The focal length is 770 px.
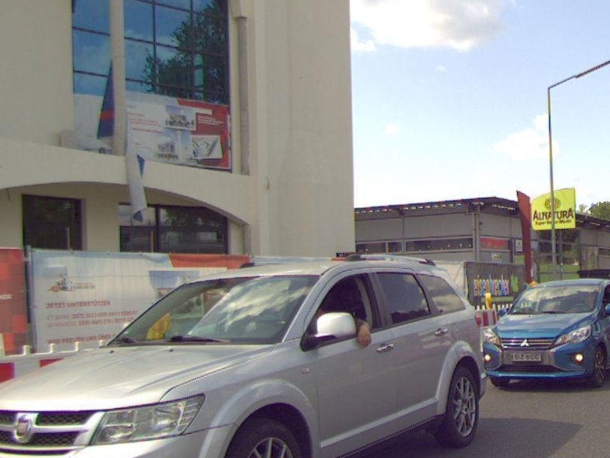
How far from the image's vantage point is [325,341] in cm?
521

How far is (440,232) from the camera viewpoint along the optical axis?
115ft

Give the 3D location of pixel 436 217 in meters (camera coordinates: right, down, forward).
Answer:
(6.13, -0.53, 35.33)

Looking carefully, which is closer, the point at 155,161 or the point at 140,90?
the point at 155,161

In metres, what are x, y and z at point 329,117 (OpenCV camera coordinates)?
(0.91, -3.66, 26.83)

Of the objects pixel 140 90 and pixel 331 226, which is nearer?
pixel 140 90

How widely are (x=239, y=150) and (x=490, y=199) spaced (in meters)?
16.8

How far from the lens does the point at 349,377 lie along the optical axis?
5.30 metres

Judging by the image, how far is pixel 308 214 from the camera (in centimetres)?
2430

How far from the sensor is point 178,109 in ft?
72.8

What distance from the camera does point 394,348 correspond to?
6050 mm

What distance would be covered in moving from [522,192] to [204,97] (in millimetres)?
16539

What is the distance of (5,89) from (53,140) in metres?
1.58

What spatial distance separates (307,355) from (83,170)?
1434 cm

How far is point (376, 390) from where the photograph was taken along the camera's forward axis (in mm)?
5634

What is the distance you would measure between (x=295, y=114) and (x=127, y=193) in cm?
755

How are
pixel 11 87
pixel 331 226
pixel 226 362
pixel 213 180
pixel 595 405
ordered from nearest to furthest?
pixel 226 362 → pixel 595 405 → pixel 11 87 → pixel 213 180 → pixel 331 226

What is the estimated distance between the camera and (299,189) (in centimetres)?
2430

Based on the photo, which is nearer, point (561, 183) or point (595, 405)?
point (595, 405)

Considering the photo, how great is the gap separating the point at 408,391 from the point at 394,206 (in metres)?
30.7

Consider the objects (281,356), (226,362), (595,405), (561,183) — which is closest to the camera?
(226,362)

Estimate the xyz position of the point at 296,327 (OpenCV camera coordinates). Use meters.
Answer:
(-0.05, 0.62, 5.05)

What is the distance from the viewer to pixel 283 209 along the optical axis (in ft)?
79.3
